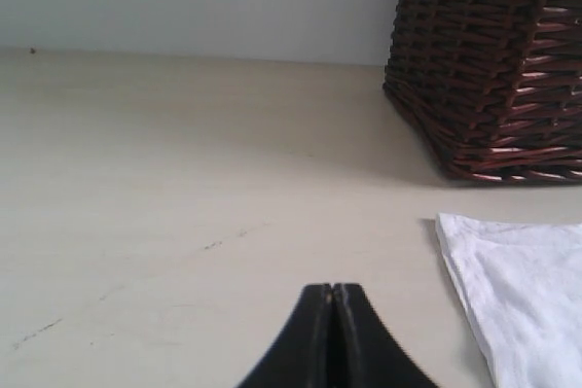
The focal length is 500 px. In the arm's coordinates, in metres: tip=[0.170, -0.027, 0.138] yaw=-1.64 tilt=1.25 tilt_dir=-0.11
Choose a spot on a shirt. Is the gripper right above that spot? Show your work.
Shirt: pixel (566, 312)
Spot straight below the gripper: below the image
Error right in the image ≈ 0.183 m
Error up in the image ≈ 0.143 m
Image right, in the arm's axes = (cos(yaw), sin(yaw)) = (cos(-1.64), sin(-1.64)) = (-0.069, -0.998)
Image up, in the arm's axes = (-sin(yaw), cos(yaw)) = (0.998, -0.069)
Move = error right × image right + error up × image up = 0.183 × (-0.069, -0.998) + 0.143 × (0.998, -0.069) = (0.130, -0.193) m
Goal = tip + move = (0.170, -0.027) + (0.130, -0.193) = (0.300, -0.220) m
Distance to move = √(0.130² + (-0.193)²) = 0.233 m
Lined up (within 0.02 m)? 0.233 ≥ 0.02, so no
